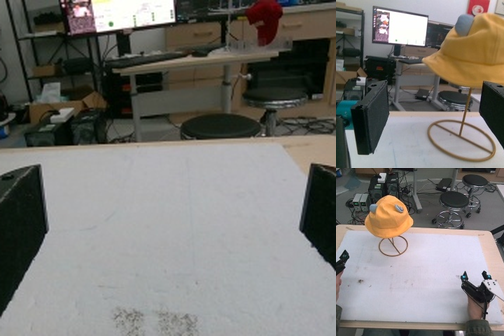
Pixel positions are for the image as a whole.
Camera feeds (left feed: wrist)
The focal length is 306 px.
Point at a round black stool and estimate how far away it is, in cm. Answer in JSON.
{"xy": [217, 126], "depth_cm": 120.1}
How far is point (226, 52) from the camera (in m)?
1.53
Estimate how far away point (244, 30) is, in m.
2.01
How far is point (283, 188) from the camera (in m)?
0.31
